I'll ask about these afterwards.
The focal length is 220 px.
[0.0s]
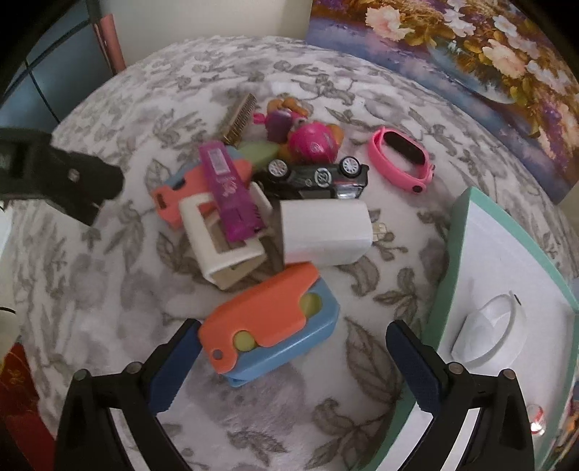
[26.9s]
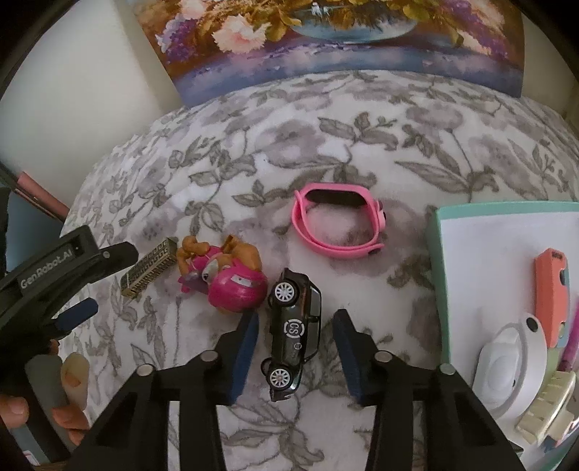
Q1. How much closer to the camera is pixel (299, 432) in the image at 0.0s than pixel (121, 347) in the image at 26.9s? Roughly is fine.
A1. 7 centimetres

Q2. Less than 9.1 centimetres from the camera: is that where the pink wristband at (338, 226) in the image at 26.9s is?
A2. No

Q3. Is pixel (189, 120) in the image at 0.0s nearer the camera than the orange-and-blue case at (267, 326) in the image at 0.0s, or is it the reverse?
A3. The orange-and-blue case at (267, 326) in the image at 0.0s

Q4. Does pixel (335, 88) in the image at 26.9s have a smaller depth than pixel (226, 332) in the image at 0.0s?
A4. No

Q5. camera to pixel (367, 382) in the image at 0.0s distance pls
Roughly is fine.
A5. Approximately 11 centimetres

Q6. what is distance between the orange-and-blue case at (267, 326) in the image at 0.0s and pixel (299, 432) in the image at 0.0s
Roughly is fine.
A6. Approximately 7 centimetres

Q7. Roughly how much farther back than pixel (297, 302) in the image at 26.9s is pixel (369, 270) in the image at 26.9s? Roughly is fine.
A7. Approximately 2 centimetres

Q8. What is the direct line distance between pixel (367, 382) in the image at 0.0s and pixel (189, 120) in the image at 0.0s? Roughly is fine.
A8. Approximately 28 centimetres

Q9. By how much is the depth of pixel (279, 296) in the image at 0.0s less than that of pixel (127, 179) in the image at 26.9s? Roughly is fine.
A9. 18 centimetres

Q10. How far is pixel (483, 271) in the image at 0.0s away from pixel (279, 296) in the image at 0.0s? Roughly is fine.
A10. Approximately 16 centimetres

